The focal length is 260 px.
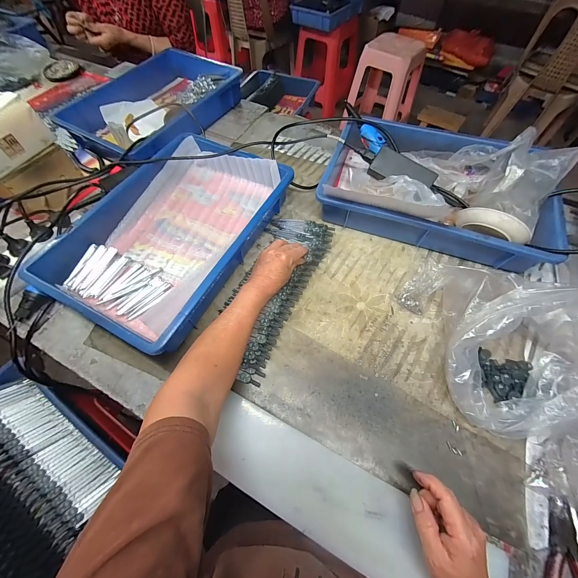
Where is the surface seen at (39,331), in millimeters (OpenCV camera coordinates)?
(-417, 70, 426)

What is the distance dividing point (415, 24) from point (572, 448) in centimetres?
242.1

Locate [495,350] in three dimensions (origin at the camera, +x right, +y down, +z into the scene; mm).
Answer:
(343, 102, 424)

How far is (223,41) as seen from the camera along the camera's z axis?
1655 millimetres

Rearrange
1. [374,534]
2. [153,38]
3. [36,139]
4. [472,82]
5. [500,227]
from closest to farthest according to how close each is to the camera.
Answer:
[374,534] < [500,227] < [36,139] < [153,38] < [472,82]

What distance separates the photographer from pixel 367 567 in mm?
291

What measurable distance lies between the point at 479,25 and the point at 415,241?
79.58 inches

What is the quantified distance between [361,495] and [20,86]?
1.31 metres

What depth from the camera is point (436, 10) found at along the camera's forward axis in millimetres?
1579

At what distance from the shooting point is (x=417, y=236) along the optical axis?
1.667 ft

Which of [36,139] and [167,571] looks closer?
[167,571]

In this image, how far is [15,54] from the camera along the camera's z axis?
785 millimetres

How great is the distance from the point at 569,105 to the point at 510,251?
1588 mm

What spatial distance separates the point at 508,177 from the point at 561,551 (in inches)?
20.50

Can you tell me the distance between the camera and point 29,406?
0.49m

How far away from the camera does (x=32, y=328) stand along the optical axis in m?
0.42

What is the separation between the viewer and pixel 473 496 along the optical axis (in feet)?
1.08

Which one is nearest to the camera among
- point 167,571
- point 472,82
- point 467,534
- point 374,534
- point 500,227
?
point 167,571

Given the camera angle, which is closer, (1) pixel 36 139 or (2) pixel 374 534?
(2) pixel 374 534

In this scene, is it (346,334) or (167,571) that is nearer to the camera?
(167,571)

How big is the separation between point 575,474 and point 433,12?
94.90 inches

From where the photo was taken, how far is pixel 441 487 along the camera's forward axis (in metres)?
0.28

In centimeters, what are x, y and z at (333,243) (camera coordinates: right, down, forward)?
(9.2, -9.5, 53.0)
